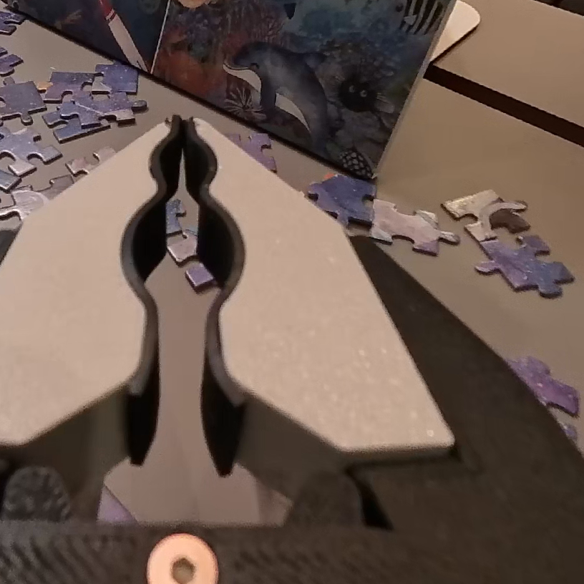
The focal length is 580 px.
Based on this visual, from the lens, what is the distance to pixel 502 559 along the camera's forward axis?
0.07 metres

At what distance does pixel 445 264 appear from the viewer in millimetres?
283

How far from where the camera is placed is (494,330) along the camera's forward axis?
0.868 ft

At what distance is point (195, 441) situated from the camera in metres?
0.21

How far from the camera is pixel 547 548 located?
67 millimetres

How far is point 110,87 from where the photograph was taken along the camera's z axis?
12.71 inches

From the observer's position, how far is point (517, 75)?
39.8 cm

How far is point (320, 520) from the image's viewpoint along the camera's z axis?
0.06m
